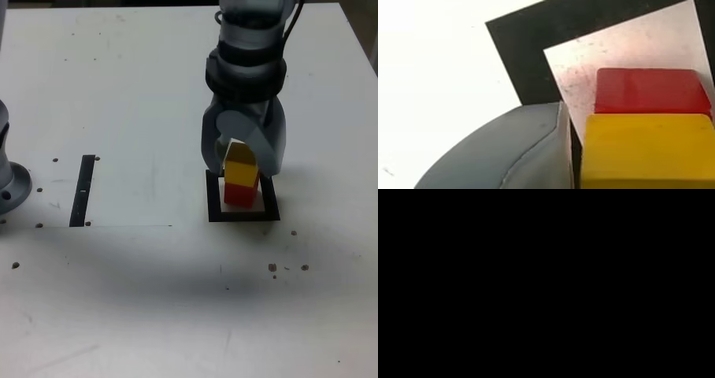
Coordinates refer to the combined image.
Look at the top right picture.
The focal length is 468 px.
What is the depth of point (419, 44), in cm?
19.3
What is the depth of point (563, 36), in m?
0.186
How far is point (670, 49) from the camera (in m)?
0.185
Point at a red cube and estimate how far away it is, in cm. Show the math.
Pixel: (651, 92)
Opposite edges: (595, 88), (706, 95)
Size in pixels = √((706 - 595)² + (95 - 88)²) = 111 px
True size ≈ 4.0 cm
Depth = focal length × true size / size in pixels = 468 × 4.0 / 111 = 16.9 cm
